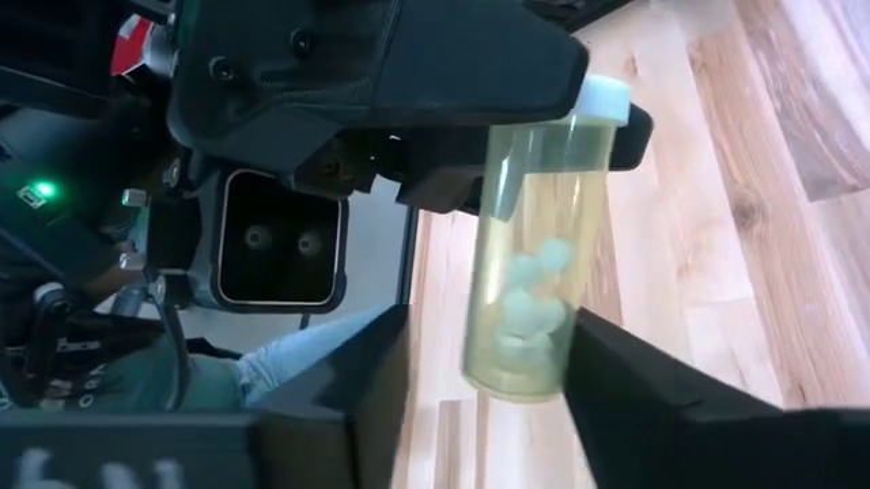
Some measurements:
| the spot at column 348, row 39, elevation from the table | 30.6 cm |
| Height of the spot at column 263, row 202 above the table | 28.2 cm |
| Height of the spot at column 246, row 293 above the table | 27.4 cm |
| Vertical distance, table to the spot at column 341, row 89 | 30.3 cm |
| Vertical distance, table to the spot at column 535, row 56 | 29.0 cm |
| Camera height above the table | 33.6 cm |
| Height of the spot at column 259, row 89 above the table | 31.1 cm |
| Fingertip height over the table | 25.0 cm |
